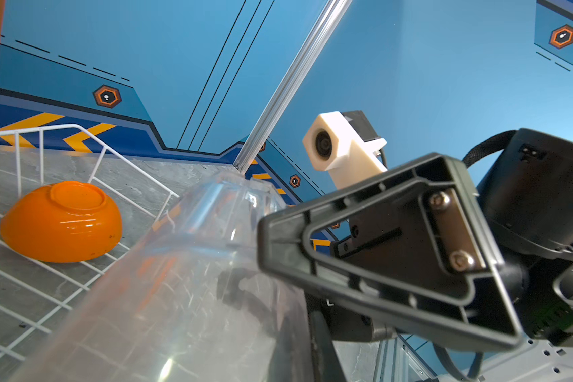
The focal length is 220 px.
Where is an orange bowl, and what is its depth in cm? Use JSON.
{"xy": [60, 222], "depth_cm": 27.2}
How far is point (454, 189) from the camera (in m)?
0.085
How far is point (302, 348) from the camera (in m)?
0.084
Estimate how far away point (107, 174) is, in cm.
45.4
